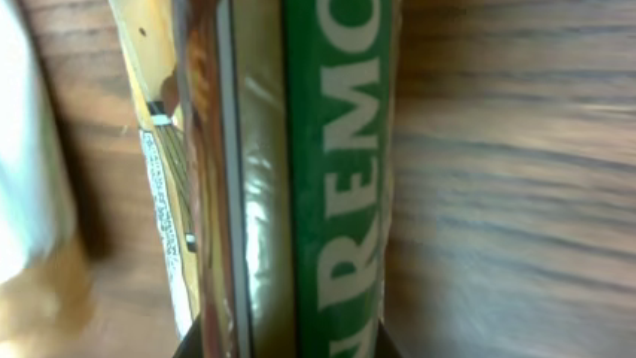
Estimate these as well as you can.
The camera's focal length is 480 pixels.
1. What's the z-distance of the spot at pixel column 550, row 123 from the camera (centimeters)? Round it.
11
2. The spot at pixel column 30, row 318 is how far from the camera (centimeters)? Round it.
12
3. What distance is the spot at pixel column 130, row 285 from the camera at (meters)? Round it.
0.17
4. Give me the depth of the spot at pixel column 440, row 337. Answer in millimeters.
146
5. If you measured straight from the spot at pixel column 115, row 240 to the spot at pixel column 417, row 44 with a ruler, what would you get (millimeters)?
114
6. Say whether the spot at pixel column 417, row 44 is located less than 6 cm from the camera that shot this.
No.
